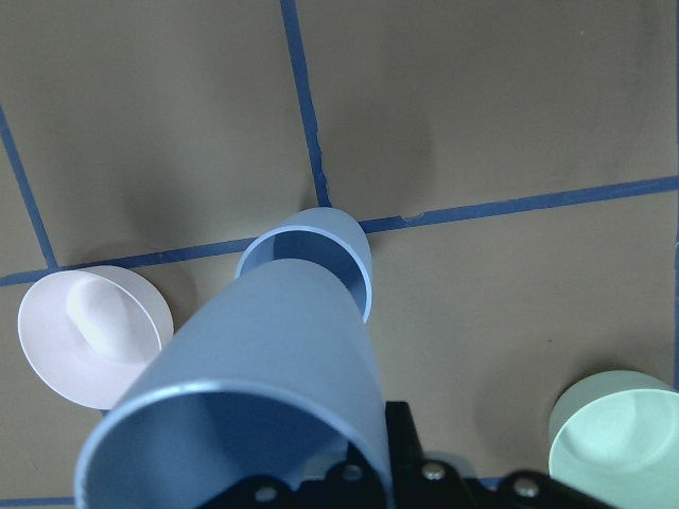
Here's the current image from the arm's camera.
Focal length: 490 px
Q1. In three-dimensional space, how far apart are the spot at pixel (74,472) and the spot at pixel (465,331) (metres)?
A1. 0.420 metres.

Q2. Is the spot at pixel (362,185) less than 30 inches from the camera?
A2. Yes.

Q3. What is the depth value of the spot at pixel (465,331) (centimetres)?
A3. 38.2 centimetres.

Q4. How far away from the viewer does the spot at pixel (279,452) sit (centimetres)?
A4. 18.4 centimetres.

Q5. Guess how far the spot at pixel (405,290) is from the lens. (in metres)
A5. 0.378 metres.

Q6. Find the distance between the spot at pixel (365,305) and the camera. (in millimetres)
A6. 275 millimetres.

